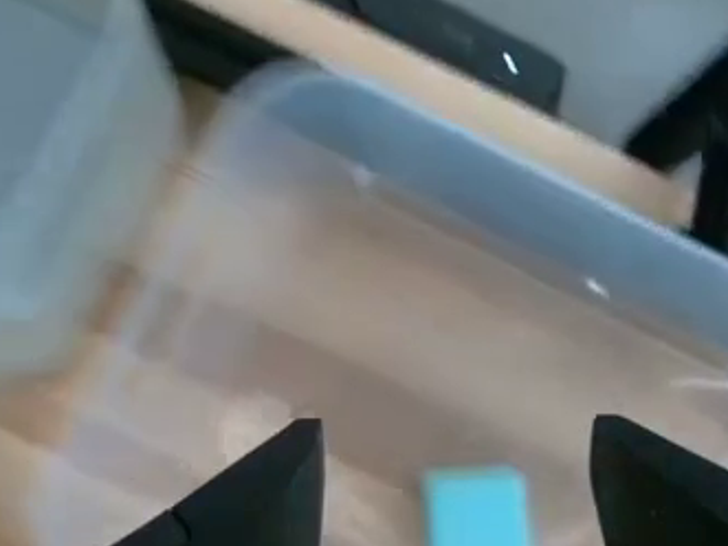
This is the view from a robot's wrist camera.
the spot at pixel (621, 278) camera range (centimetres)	25.1
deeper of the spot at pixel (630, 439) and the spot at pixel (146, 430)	spot at pixel (146, 430)
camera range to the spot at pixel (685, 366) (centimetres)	25.2
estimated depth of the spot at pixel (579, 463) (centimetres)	25.6
